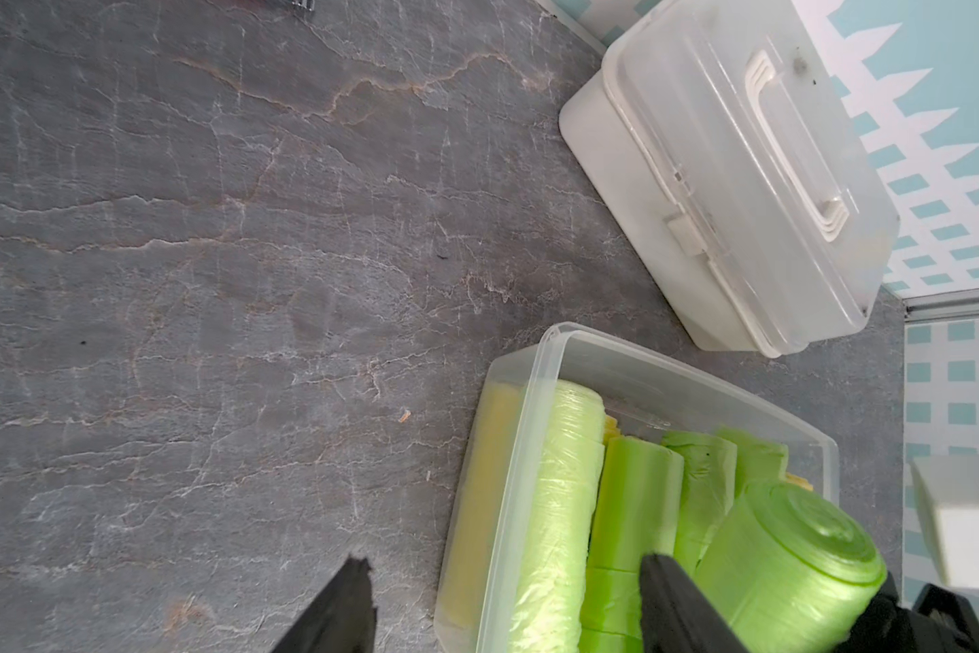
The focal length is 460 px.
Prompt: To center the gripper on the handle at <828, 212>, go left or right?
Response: It's right for the handle at <828, 212>.

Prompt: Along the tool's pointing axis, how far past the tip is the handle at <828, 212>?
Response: 0.269 meters forward.

